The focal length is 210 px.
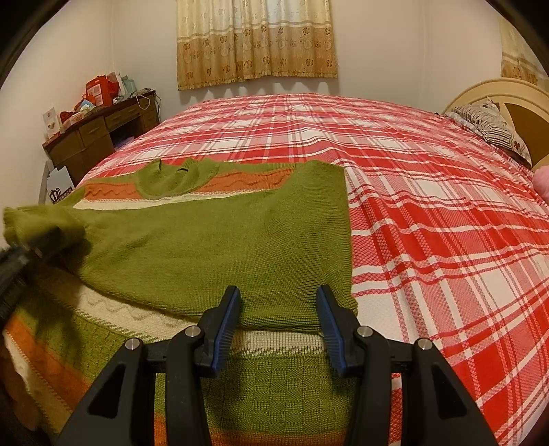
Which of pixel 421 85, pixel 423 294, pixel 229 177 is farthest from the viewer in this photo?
pixel 421 85

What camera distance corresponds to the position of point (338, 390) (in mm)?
81

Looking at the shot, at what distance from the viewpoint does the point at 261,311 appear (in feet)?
0.373

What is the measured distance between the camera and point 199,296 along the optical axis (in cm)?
12.0

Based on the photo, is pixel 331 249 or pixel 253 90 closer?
pixel 331 249

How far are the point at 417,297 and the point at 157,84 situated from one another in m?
2.521

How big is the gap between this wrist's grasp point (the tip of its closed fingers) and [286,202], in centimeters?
7.2

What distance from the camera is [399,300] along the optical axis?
0.397 ft

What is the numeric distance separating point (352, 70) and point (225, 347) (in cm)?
217.8

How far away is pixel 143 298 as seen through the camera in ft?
0.388

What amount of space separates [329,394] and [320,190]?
144 millimetres

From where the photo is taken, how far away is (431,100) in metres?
1.310

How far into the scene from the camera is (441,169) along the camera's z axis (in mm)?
263

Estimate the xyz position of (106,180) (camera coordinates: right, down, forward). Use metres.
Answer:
(-0.286, -0.094, 0.258)

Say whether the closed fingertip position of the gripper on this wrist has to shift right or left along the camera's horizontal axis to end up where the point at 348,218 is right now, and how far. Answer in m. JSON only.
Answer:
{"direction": "right", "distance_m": 0.054}

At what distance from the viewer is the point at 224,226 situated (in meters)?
0.171

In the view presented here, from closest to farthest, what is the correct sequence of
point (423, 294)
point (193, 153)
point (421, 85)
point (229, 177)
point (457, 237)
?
point (423, 294) < point (457, 237) < point (229, 177) < point (193, 153) < point (421, 85)

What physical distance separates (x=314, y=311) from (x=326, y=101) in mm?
905

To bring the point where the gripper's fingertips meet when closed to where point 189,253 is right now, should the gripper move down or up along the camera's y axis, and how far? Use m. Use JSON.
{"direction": "up", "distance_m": 0.024}

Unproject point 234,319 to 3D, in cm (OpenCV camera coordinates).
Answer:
(-2.0, 4.0, 9.5)

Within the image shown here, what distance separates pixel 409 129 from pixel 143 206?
626mm

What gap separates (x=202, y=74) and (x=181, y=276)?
212.8 centimetres

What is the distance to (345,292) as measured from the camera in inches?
4.54

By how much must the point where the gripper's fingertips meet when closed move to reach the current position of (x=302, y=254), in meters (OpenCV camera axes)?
(0.015, -0.025, 0.001)

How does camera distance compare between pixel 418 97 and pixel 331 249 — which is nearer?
pixel 331 249

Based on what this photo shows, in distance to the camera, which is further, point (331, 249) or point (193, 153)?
point (193, 153)

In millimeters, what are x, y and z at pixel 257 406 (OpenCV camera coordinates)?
(-9, 82, 77)
